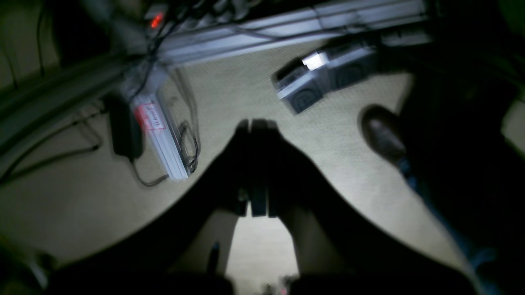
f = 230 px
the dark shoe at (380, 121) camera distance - 57.4 centimetres.
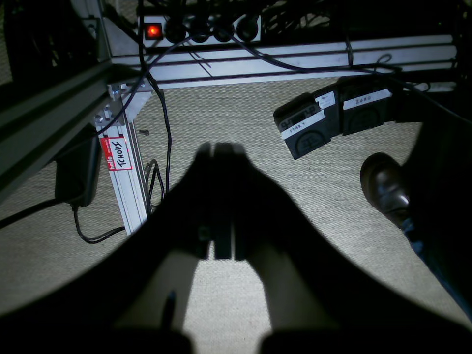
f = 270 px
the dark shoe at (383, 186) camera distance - 60.8 centimetres.
